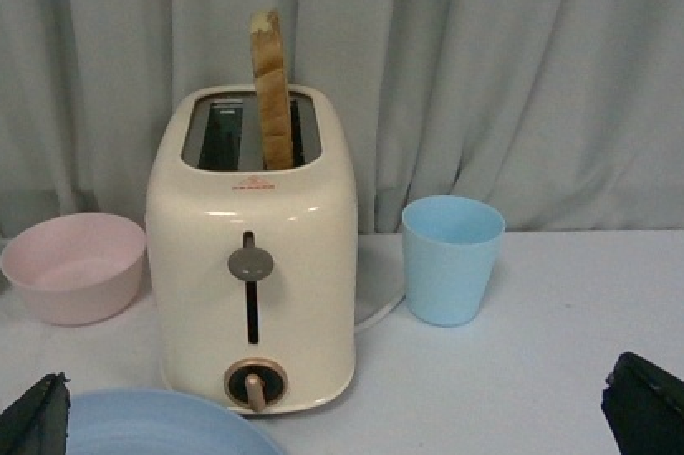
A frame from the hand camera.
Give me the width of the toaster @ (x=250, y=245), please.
12.2 cm
